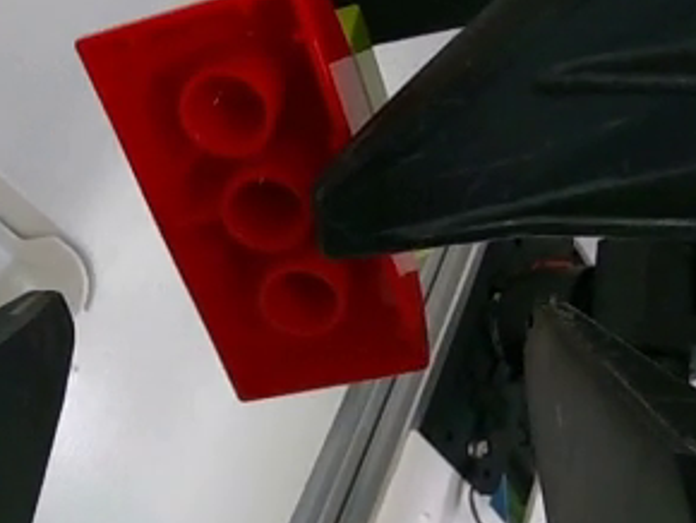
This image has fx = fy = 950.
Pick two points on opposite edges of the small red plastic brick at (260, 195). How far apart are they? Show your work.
Physical size ≈ 6.0 cm
Edges: (199, 4), (321, 386)
Size in the image = √((321 - 199)² + (386 - 4)²) = 401 px
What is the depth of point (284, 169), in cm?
12.9
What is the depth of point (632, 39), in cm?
12.1
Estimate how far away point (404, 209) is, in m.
0.12
